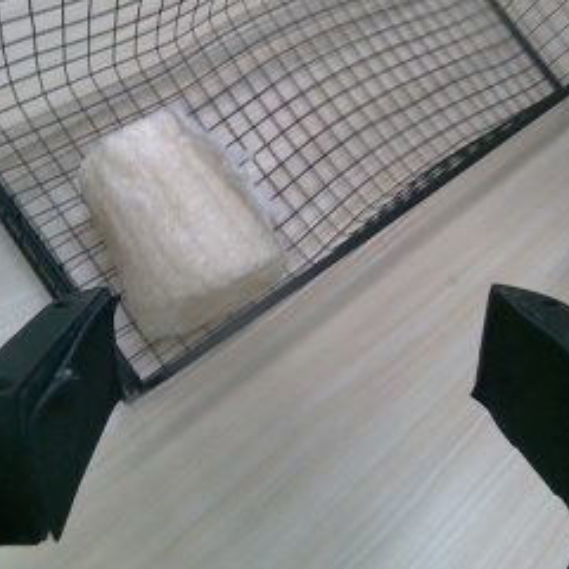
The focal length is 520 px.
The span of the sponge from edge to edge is 5.9 cm.
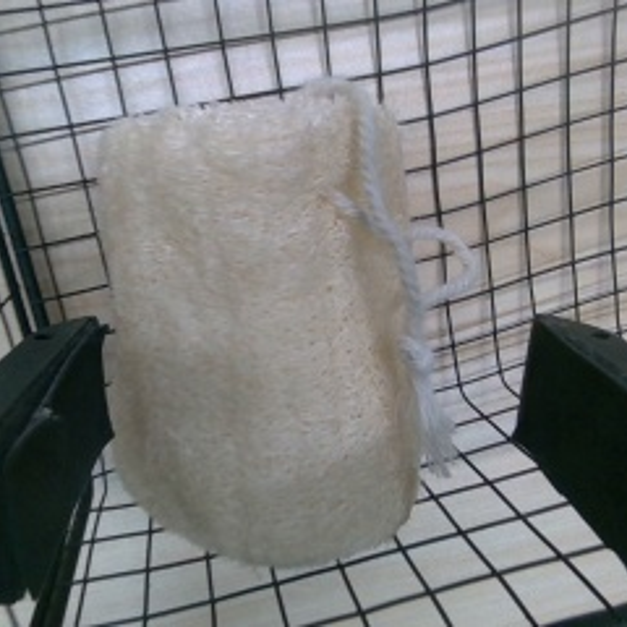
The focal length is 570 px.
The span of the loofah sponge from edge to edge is 4.7 cm.
